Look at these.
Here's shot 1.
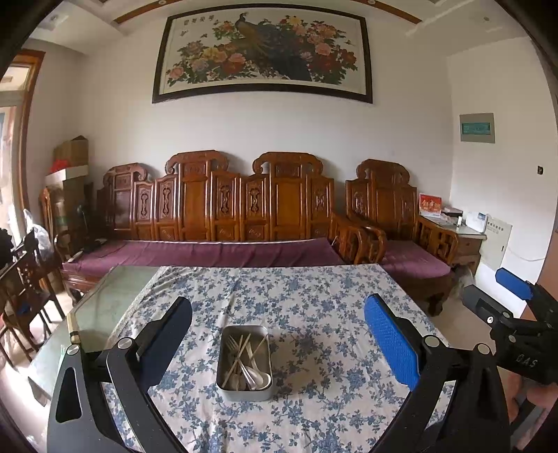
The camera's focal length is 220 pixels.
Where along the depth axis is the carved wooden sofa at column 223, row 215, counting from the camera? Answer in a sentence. Along the camera's viewing axis, the carved wooden sofa at column 223, row 215 is 1.52m out.
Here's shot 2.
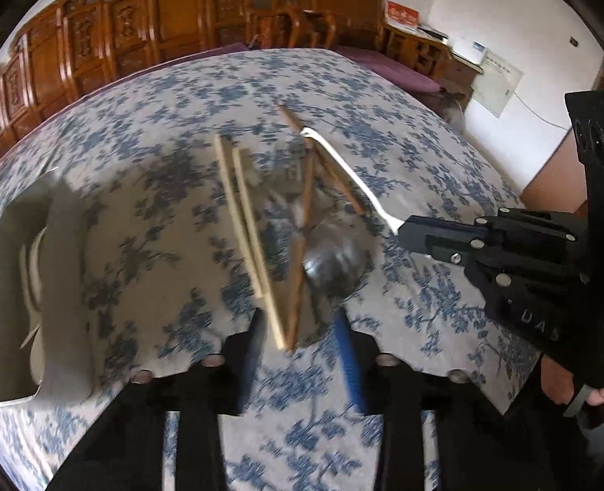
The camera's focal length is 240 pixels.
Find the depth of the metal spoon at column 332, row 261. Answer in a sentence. The camera sees the metal spoon at column 332, row 261 at a depth of 0.17m.
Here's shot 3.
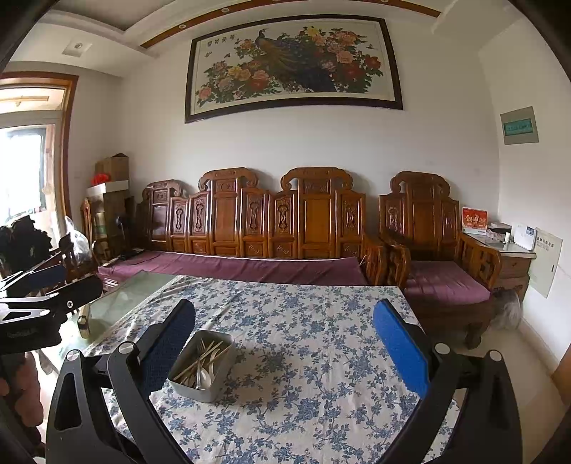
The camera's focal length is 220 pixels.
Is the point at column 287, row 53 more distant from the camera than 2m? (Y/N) N
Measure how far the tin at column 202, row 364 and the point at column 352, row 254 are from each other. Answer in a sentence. The tin at column 202, row 364 and the point at column 352, row 254 sit about 1.25m from each other.
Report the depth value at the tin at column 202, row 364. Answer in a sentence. The estimated depth of the tin at column 202, row 364 from the camera is 0.46m.
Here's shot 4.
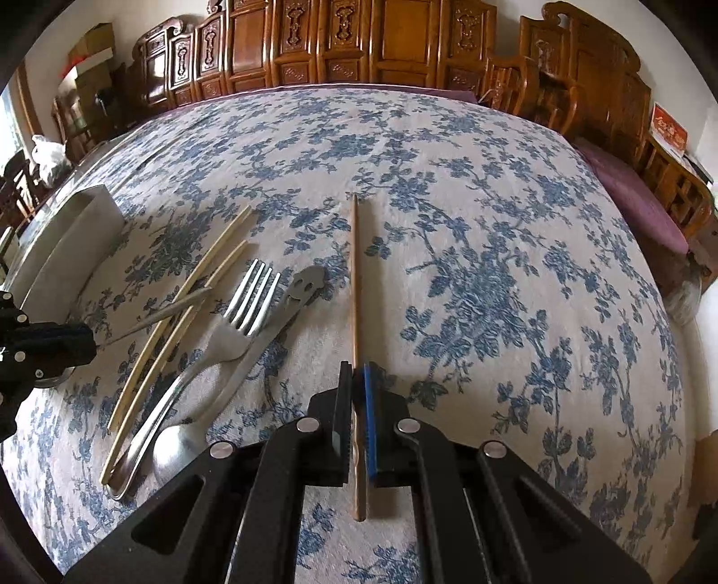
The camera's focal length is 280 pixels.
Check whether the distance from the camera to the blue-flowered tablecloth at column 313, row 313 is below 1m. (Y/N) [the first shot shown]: Y
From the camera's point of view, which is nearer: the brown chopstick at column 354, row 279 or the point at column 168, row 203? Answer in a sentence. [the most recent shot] In the comparison between the brown chopstick at column 354, row 279 and the point at column 168, row 203, the closer to the camera is the brown chopstick at column 354, row 279.
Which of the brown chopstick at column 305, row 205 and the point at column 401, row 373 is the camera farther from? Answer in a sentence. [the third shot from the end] Checking the brown chopstick at column 305, row 205 against the point at column 401, row 373, the farther from the camera turns out to be the brown chopstick at column 305, row 205.
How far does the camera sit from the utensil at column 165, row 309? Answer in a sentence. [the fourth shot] The distance from the camera to the utensil at column 165, row 309 is 0.15m.
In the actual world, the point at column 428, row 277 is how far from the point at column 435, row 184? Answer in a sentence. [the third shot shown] In the real scene, the point at column 428, row 277 and the point at column 435, row 184 are separated by 0.74m, point to point.
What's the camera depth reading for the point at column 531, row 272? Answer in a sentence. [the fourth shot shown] The camera sees the point at column 531, row 272 at a depth of 0.16m.
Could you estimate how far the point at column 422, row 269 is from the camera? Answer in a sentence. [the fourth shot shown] The scene depth at the point at column 422, row 269 is 0.16m.
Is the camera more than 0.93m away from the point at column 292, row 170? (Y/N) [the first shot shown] Y
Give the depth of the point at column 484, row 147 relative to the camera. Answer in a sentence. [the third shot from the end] The point at column 484, row 147 lies at roughly 1.24m from the camera.
